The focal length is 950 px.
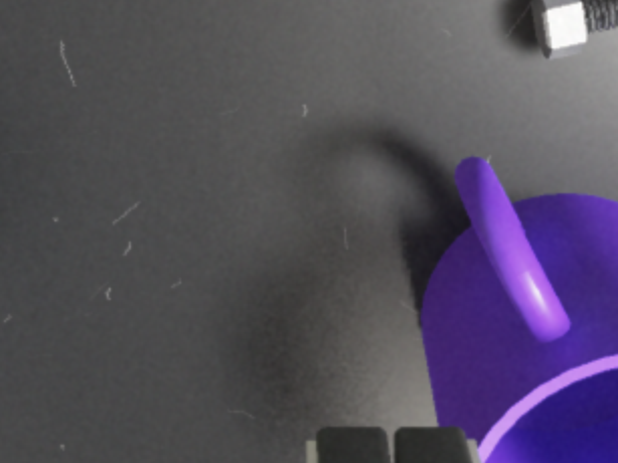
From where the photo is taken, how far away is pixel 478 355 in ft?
0.812

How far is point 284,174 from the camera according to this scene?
0.304 metres

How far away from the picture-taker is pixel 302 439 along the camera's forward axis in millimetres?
342

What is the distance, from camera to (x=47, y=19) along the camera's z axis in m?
0.288

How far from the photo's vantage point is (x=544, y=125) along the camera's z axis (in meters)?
0.296

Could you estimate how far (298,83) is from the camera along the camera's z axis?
0.293 meters

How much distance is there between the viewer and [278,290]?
12.59 inches
